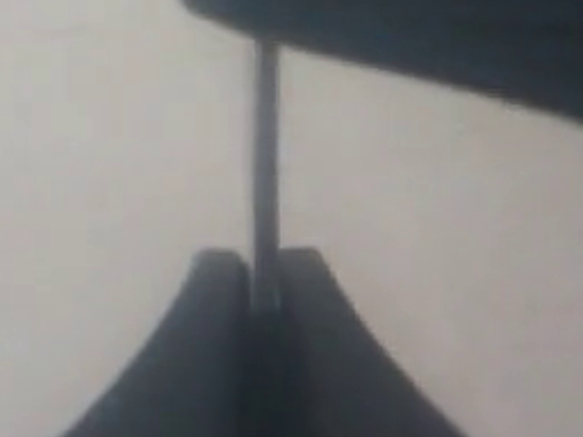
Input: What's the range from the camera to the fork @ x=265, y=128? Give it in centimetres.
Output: Roughly 36.9 centimetres.
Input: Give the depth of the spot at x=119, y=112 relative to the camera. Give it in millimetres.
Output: Roughly 374 millimetres.
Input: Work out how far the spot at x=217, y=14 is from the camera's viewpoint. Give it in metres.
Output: Roughly 0.395 metres.
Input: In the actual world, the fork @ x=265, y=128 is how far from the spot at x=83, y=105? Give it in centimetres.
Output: Roughly 6.3 centimetres.
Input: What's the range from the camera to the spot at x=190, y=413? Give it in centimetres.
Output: Roughly 8.2 centimetres.
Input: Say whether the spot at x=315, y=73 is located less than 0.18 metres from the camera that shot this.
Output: No.
